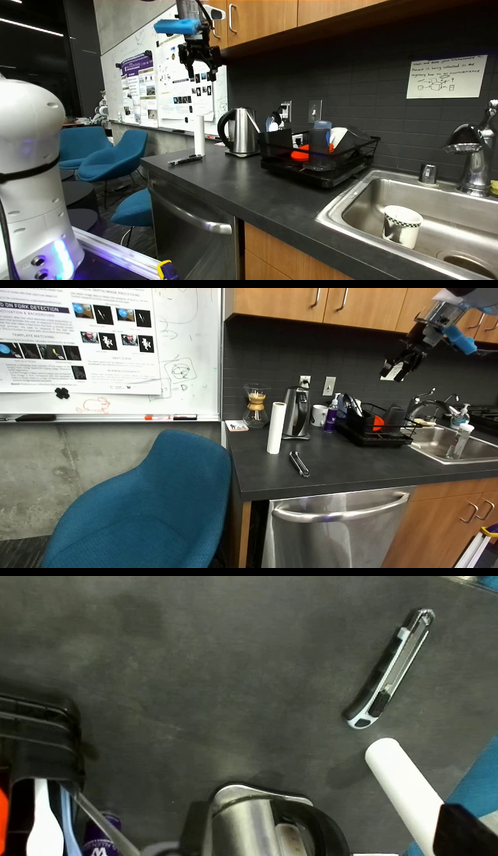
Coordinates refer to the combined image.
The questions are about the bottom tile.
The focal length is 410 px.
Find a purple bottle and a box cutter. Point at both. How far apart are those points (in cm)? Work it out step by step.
Purple bottle: at (100, 850), depth: about 54.9 cm
Box cutter: at (390, 670), depth: about 50.4 cm
Offset in the image plane: about 43.8 cm
Depth offset = 54.9 - 50.4 = 4.5 cm
Straight-line distance = sqrt(offset in the image plane^2 + depth offset^2) = sqrt(43.8^2 + 4.5^2) = 44.0 cm
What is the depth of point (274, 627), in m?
0.46
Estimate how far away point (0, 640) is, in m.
0.41
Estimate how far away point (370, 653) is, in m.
0.50
